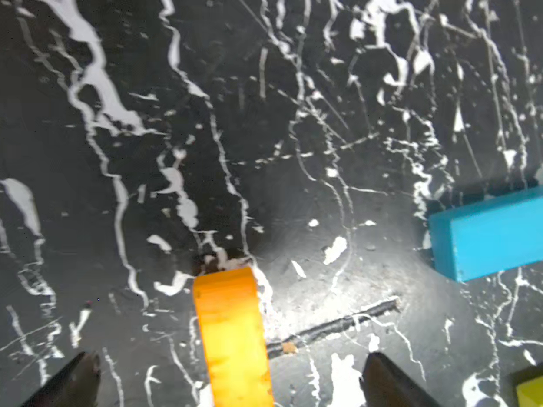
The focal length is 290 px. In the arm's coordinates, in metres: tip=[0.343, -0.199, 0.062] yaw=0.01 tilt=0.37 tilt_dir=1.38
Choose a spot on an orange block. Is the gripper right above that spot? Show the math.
Orange block: pixel (236, 365)
Going straight down, the gripper lands at: (229, 318)
Gap right in the picture ≈ 0.003 m
Gap up in the picture ≈ -0.021 m
Picture right, in the arm's axes = (cos(yaw), sin(yaw)) = (cos(0.01), sin(0.01)) = (1.000, 0.010)
Picture up, in the arm's axes = (-sin(yaw), cos(yaw)) = (-0.010, 1.000)
Move = gap right × picture right + gap up × picture up = 0.003 × (1.000, 0.010) + (-0.021) × (-0.010, 1.000) = (0.003, -0.021) m
Goal = tip + move = (0.343, -0.199) + (0.003, -0.021) = (0.346, -0.220) m
Distance to move = √(0.003² + (-0.021)²) = 0.021 m
Lined up (within 0.02 m)? 0.021 ≥ 0.02, so no
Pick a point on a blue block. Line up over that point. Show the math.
Blue block: pixel (533, 226)
Going straight down, the gripper lands at: (229, 318)
Gap right in the picture ≈ 0.138 m
Gap up in the picture ≈ 0.037 m
Picture right, in the arm's axes = (cos(yaw), sin(yaw)) = (cos(0.01), sin(0.01)) = (1.000, 0.010)
Picture up, in the arm's axes = (-sin(yaw), cos(yaw)) = (-0.010, 1.000)
Move = gap right × picture right + gap up × picture up = 0.138 × (1.000, 0.010) + 0.037 × (-0.010, 1.000) = (0.138, 0.038) m
Goal = tip + move = (0.343, -0.199) + (0.138, 0.038) = (0.481, -0.161) m
Distance to move = √(0.138² + 0.038²) = 0.143 m
Lined up before the move (within 0.02 m)? 0.143 ≥ 0.02, so no
